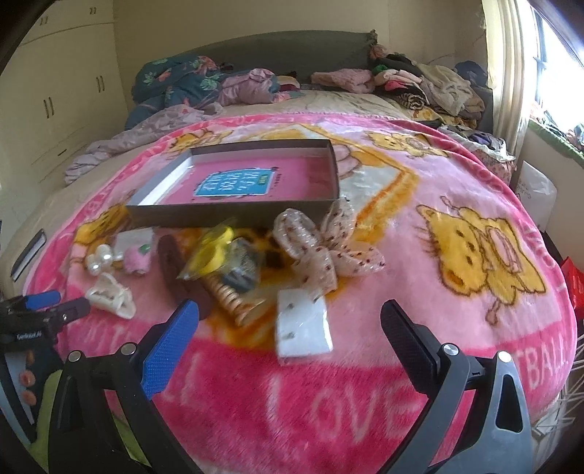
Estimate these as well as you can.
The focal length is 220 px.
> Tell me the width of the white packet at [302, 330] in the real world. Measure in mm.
41 millimeters
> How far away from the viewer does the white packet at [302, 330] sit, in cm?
16.6 centimeters
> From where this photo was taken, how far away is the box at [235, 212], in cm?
24.8 centimeters
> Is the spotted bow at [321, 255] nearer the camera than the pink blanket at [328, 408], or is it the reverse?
the pink blanket
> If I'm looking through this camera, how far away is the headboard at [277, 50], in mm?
1456 millimeters
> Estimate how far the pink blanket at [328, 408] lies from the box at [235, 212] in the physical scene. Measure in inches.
8.5 inches
